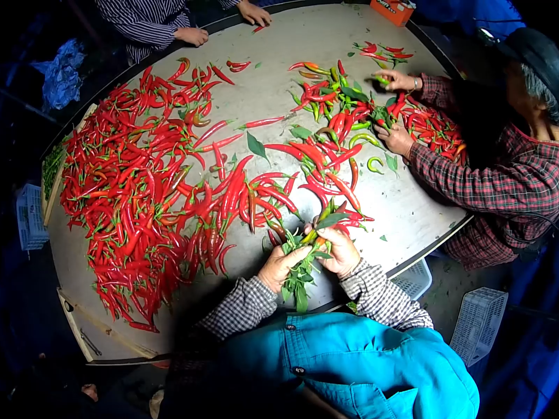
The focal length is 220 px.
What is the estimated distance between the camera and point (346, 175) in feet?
1.93

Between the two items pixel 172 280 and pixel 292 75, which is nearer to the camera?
pixel 172 280

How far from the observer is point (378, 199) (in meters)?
0.58

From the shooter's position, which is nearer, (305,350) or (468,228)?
(305,350)

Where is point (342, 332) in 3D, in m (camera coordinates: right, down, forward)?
(0.085, 0.164, 0.245)

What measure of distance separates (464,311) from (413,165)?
165.1cm

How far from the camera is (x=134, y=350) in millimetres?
514

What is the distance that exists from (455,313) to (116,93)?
267.9 cm

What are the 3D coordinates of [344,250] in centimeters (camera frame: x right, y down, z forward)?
(12.0, 7.5, 37.7)

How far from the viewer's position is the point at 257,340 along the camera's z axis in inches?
10.47

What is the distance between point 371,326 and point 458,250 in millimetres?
665

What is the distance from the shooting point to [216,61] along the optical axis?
26.07 inches

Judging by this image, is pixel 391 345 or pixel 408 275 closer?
pixel 391 345

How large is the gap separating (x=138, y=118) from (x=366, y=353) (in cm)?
95.4

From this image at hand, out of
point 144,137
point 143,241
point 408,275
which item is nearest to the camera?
point 143,241

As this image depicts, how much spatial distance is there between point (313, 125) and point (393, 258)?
18.03 inches

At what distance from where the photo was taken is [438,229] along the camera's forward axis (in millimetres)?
548

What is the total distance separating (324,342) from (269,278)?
174 mm

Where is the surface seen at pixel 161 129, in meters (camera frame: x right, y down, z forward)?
(-0.407, -0.278, 0.625)

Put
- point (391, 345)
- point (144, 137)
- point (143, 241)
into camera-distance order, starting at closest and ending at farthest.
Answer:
point (391, 345) → point (143, 241) → point (144, 137)

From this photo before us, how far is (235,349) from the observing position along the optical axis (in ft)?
0.83

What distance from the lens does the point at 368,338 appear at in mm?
227

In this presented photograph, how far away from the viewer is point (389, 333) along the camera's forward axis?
0.24 metres
